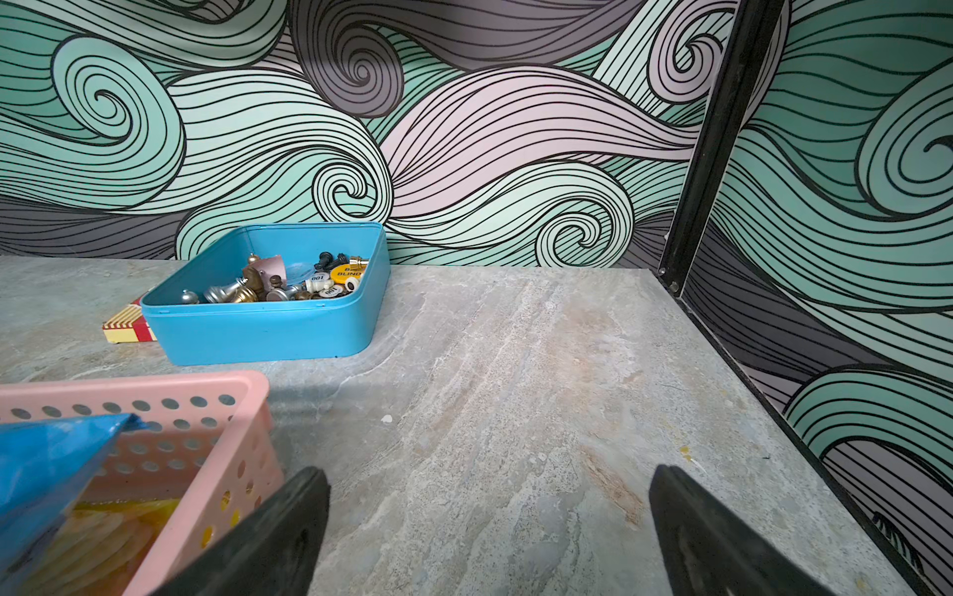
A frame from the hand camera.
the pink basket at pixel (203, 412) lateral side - Left
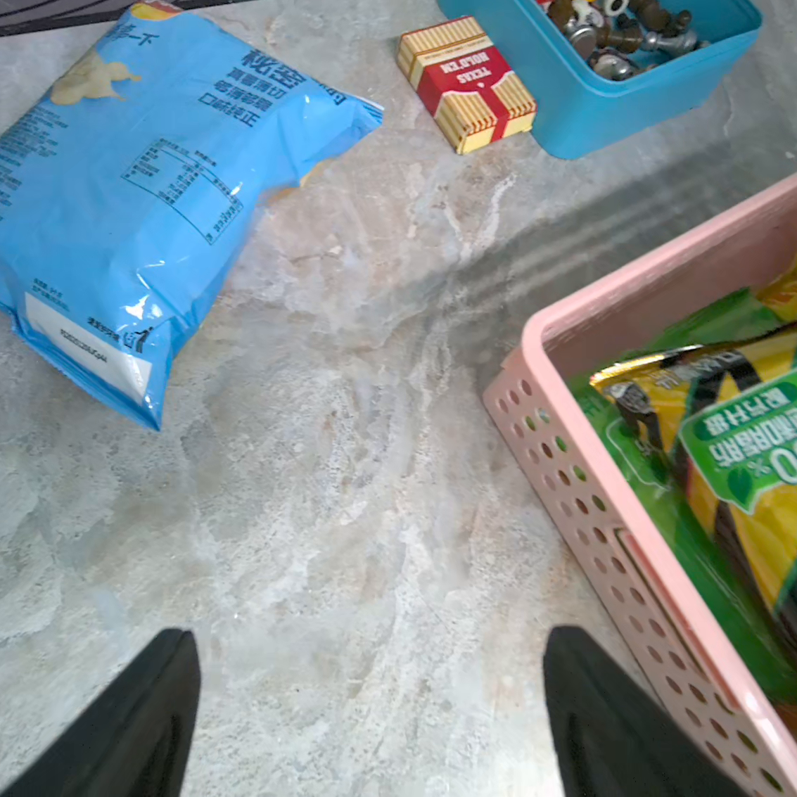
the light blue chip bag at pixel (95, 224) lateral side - Left
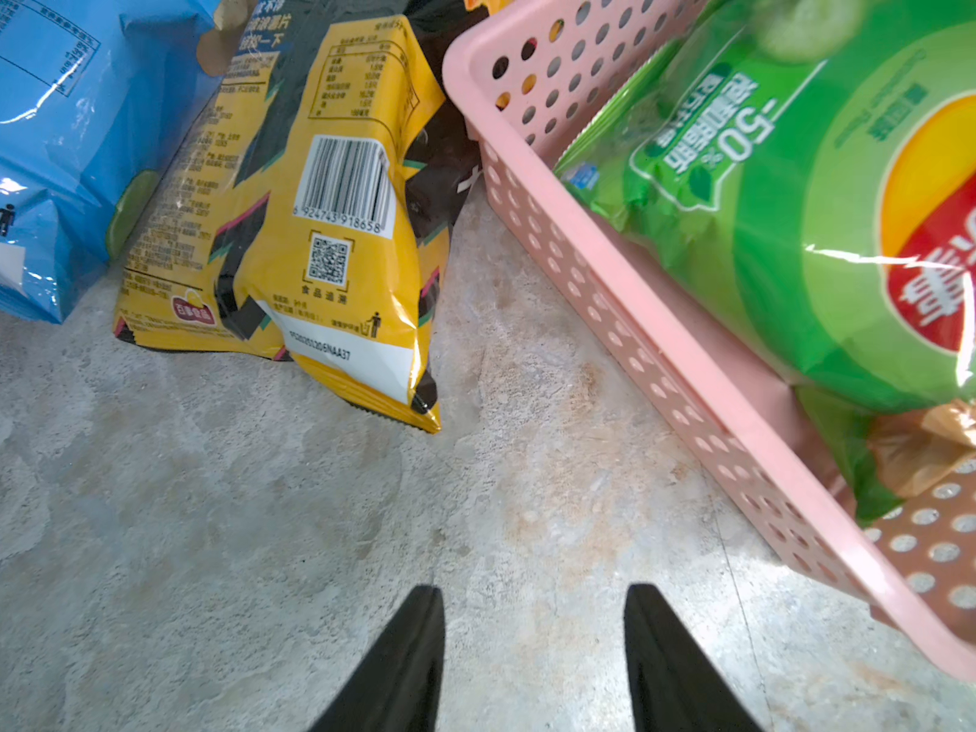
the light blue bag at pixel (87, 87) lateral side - Left
